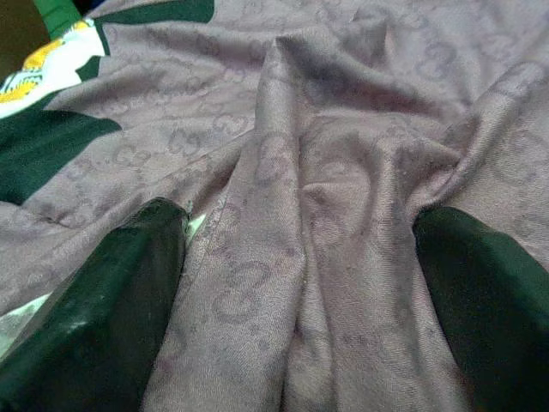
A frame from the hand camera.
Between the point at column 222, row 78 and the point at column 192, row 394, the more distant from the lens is the point at column 222, row 78.
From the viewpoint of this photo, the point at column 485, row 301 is 0.07 metres away.
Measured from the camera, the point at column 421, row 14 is 0.19 metres away.
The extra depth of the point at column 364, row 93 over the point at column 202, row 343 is 0.06 metres.
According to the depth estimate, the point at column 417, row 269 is 0.09 metres from the camera.
